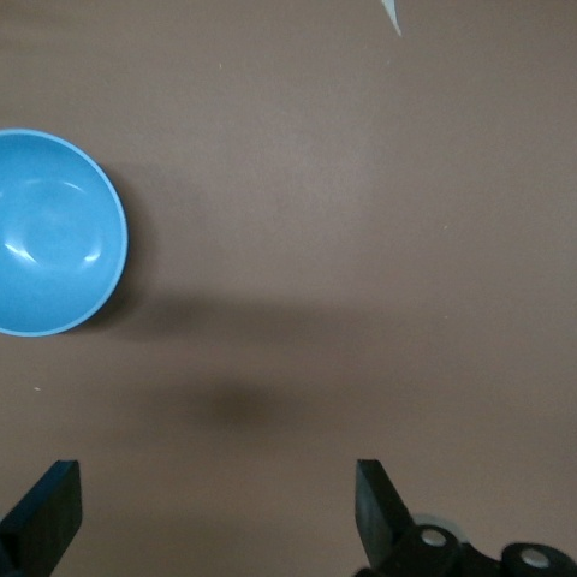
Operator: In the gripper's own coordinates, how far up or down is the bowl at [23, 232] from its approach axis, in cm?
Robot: up by 9.1 cm
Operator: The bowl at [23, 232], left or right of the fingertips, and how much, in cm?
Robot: left by 15.5 cm
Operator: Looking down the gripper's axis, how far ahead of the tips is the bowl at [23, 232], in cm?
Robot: roughly 18.4 cm
